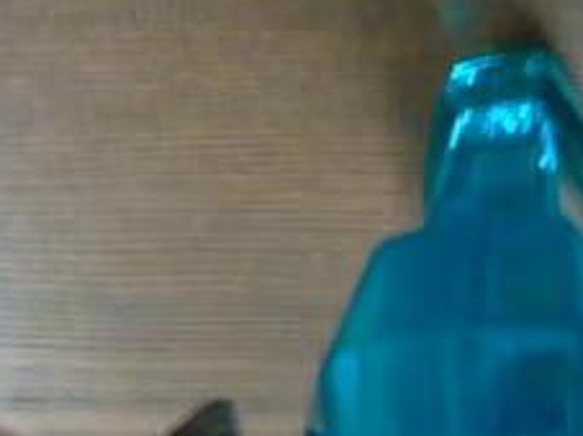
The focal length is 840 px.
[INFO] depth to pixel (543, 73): 0.173m
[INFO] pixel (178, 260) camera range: 0.214m
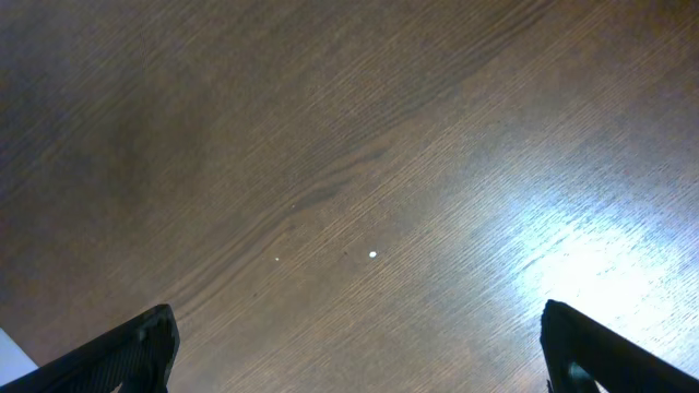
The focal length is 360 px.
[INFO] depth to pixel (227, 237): 0.296m
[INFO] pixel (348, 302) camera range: 0.301m
